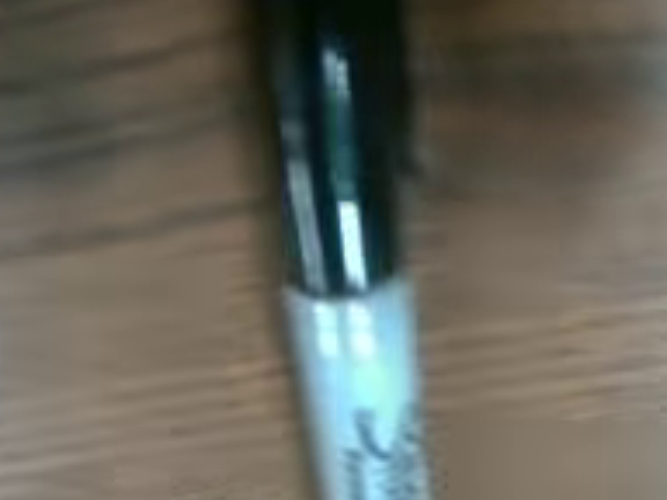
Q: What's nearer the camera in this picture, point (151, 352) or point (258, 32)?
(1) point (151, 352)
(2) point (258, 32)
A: 2
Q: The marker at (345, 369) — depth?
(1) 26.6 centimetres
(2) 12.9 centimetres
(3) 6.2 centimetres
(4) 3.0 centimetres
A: 2
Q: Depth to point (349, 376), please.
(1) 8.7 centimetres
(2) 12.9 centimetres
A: 2
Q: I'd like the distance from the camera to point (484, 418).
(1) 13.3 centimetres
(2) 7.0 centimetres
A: 1
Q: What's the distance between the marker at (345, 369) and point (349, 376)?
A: 0.1 centimetres
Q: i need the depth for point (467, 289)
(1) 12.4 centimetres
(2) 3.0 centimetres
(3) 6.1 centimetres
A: 1
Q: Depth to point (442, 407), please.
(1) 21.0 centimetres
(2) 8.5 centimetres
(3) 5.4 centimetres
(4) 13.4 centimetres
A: 4
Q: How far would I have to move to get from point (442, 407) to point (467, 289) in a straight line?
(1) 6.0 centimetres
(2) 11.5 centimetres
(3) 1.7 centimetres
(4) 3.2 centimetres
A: 3
